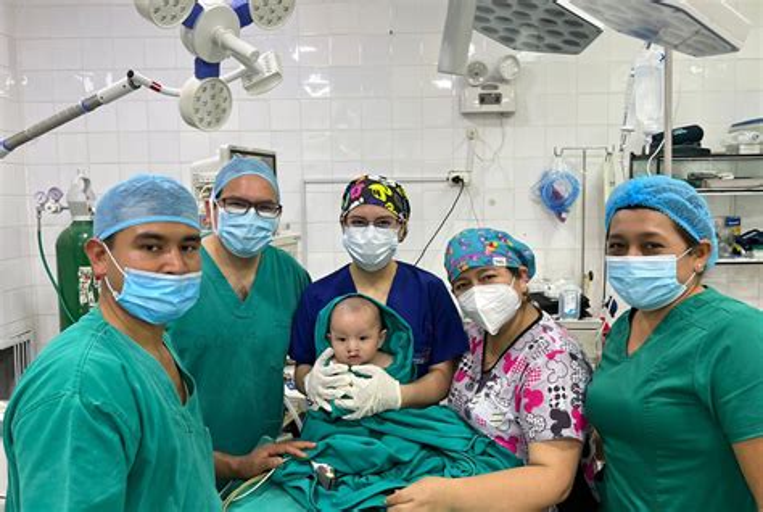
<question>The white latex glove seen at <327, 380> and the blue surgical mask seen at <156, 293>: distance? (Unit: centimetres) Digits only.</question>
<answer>51.4</answer>
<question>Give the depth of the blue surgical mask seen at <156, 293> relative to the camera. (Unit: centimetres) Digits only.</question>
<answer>172.5</answer>
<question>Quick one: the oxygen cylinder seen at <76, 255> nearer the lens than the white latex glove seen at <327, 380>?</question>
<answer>no</answer>
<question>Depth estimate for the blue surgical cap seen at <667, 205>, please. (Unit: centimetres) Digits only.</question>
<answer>184.6</answer>
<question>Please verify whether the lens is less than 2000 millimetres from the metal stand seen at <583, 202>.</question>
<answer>no</answer>
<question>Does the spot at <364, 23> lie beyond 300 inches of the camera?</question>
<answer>no</answer>
